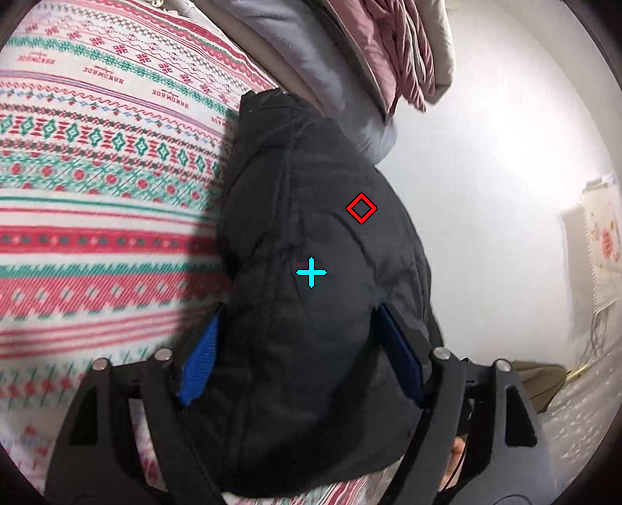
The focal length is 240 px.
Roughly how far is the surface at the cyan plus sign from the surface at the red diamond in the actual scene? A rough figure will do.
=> 5 cm
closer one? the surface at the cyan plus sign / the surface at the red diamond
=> The surface at the cyan plus sign
